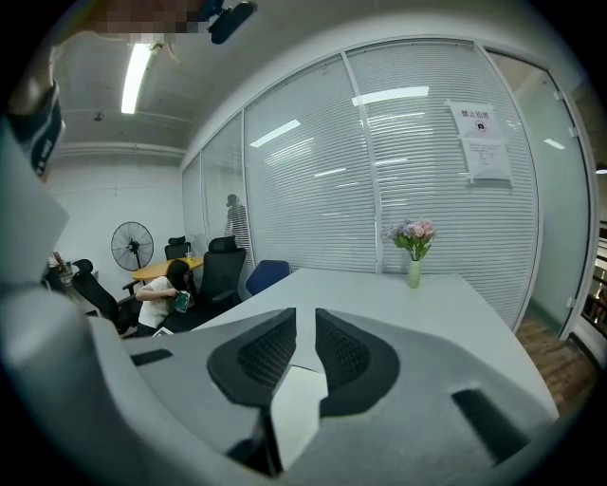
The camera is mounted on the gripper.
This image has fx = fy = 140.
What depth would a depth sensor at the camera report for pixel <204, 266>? 1.224m
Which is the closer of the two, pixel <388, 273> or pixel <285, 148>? pixel <388, 273>
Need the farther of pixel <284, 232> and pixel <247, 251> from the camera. pixel <247, 251>
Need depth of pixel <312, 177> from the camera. 0.909m
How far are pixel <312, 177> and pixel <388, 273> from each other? 0.766m
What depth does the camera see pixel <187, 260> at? 1.579m
